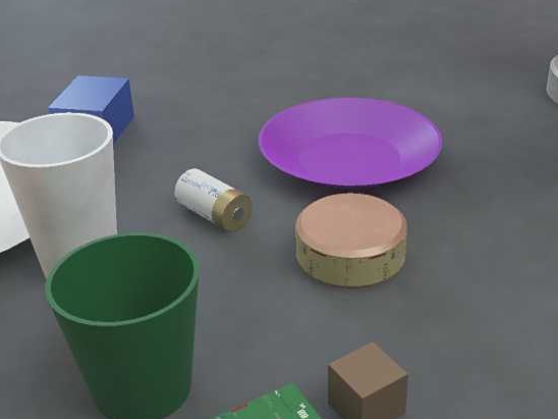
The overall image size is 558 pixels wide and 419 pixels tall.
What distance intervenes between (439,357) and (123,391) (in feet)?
0.68

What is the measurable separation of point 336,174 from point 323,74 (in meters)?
0.23

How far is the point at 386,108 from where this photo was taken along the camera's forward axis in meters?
0.81

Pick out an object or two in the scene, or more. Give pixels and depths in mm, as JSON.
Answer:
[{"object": "cube", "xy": [367, 389], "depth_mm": 475}, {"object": "can", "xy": [350, 240], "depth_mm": 600}, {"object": "cup", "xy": [137, 351], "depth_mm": 461}, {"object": "plate", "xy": [350, 142], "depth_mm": 789}]

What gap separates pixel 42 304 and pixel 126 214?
124 millimetres

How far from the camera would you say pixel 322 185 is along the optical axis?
72.9 centimetres

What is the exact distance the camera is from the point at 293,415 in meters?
0.47

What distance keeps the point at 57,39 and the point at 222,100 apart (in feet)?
0.94

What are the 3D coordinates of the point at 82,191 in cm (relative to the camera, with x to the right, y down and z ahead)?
(-13.4, -1.3, 56.9)

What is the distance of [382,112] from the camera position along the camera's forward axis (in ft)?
2.65

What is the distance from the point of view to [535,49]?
978 millimetres

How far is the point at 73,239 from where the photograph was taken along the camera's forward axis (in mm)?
589

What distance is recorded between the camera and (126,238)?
0.52m

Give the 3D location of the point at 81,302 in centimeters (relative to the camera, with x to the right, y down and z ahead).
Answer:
(-12.1, 5.7, 51.2)

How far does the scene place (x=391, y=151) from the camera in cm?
77.1
